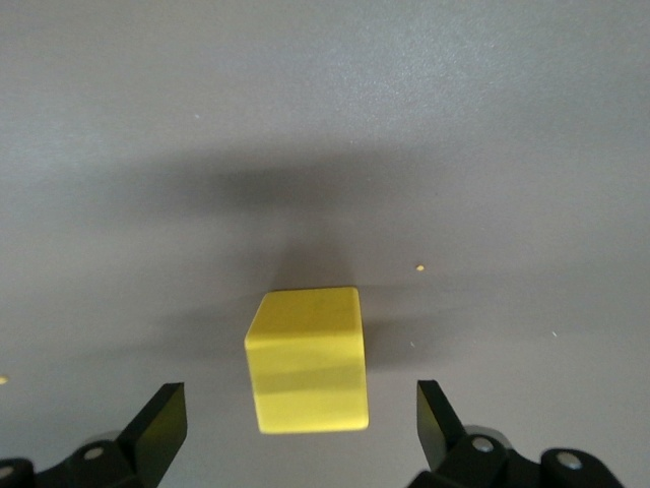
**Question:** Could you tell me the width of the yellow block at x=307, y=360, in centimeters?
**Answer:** around 5.0 cm

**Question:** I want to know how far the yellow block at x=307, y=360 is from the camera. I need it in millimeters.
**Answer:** around 167 mm

